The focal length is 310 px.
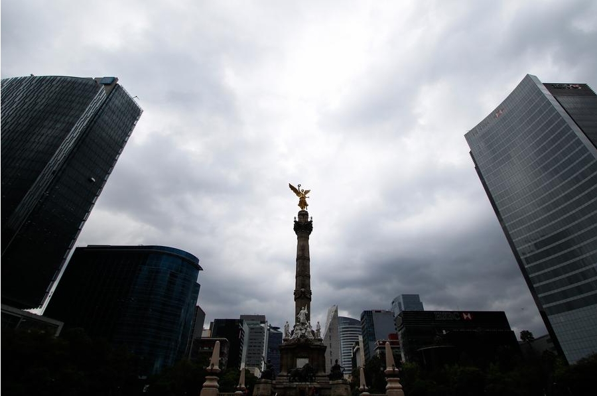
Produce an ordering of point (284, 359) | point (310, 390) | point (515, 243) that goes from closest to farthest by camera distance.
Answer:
point (310, 390) → point (284, 359) → point (515, 243)

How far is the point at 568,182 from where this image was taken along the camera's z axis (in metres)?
67.1

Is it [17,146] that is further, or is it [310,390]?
[17,146]

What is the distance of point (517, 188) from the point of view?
78.1 meters

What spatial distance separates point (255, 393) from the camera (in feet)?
94.2

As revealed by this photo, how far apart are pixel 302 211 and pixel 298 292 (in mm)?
12175

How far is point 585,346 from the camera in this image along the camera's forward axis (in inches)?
2368

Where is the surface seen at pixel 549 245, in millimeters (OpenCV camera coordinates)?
(55250, 10510, 69000)

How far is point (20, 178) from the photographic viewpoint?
60.9 m

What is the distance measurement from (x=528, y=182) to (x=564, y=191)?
879cm

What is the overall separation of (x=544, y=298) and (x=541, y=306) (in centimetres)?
317

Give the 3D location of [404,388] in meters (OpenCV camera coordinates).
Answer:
(17.25, 31.04, 51.12)

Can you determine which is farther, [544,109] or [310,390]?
[544,109]

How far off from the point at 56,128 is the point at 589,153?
365ft

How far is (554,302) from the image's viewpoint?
66625 mm

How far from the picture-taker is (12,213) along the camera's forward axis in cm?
5834

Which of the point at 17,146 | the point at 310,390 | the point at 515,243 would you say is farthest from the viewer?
the point at 515,243

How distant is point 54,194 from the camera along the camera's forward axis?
66.9m

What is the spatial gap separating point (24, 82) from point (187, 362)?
78.6 metres

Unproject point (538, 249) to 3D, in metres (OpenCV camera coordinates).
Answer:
(54.40, 11.56, 70.94)

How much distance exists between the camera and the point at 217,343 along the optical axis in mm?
20859

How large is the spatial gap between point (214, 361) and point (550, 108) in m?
89.1
